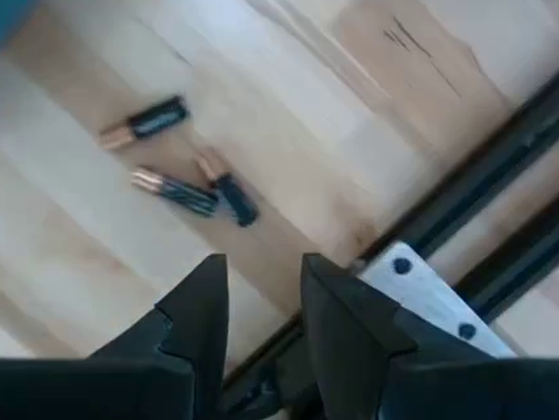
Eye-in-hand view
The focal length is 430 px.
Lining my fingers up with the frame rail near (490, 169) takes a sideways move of 0.130 m right.
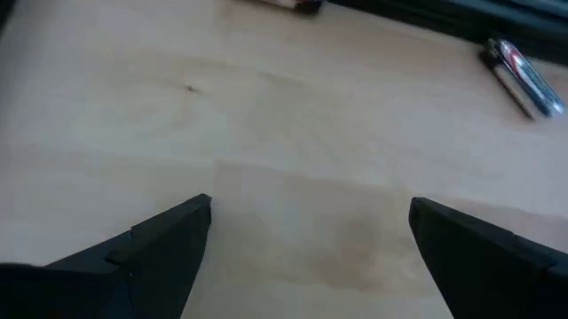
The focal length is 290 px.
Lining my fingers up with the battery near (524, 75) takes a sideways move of 0.114 m right.
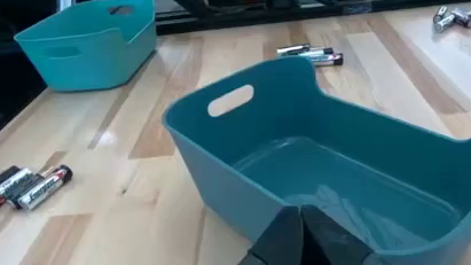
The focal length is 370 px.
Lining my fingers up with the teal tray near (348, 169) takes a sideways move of 0.063 m right.
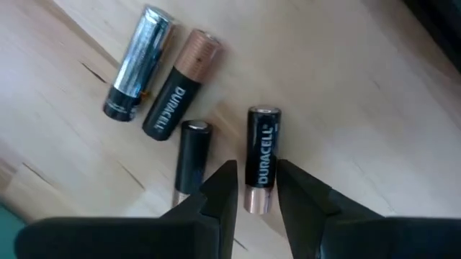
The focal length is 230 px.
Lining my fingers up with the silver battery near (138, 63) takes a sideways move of 0.046 m left.
